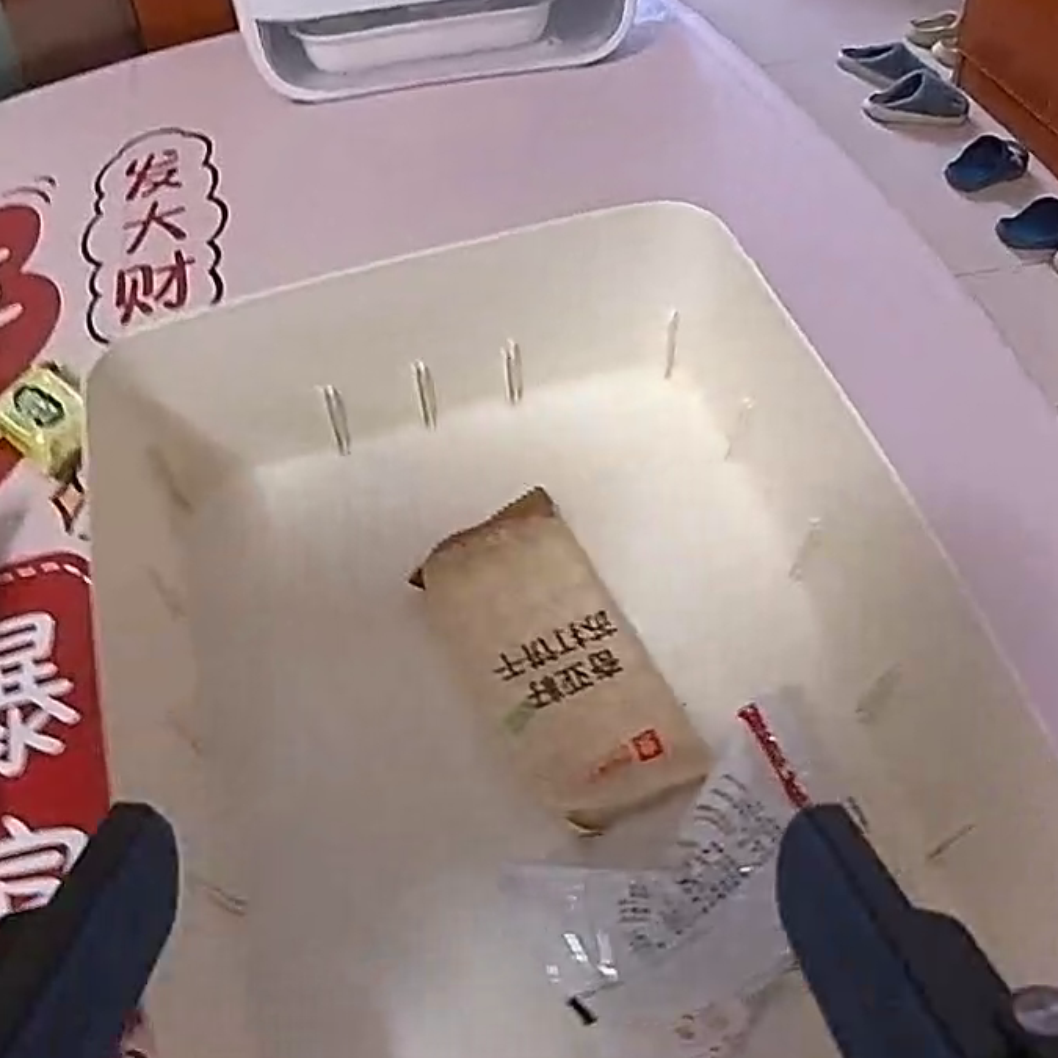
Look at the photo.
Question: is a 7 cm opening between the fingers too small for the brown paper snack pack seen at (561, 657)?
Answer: No

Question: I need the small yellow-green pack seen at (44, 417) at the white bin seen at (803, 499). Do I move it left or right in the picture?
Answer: Right

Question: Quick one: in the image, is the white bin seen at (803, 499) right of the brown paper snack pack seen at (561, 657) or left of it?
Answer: Right

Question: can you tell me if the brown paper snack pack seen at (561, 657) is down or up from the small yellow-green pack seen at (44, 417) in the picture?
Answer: Down

